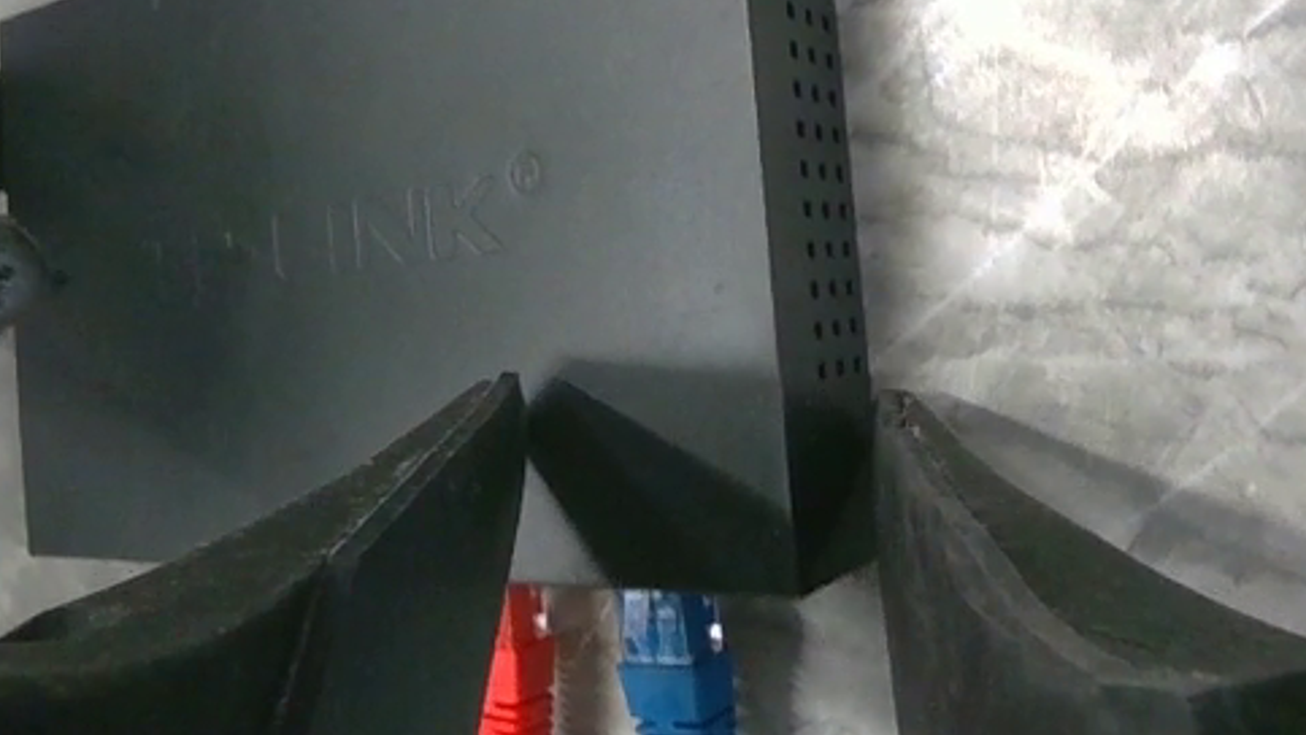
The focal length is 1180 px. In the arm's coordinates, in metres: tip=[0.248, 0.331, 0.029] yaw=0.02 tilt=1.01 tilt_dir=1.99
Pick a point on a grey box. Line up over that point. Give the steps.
Grey box: at (425, 141)
Going straight down, the gripper lands at: (692, 412)
Error right in the picture ~ -0.038 m
Error up in the picture ~ 0.036 m
Picture right, in the arm's axes = (cos(yaw), sin(yaw)) = (cos(0.02), sin(0.02)) = (1.000, 0.020)
Picture up, in the arm's axes = (-sin(yaw), cos(yaw)) = (-0.020, 1.000)
Move = error right * picture right + error up * picture up = -0.038 * (1.000, 0.020) + 0.036 * (-0.020, 1.000) = (-0.039, 0.035) m
New position = tip + move = (0.248, 0.331) + (-0.039, 0.035) = (0.209, 0.366) m
Distance to move = sqrt((-0.039)**2 + 0.035**2) = 0.052 m
Lined up before moving (within 0.02 m)? 0.052 >= 0.02, so no
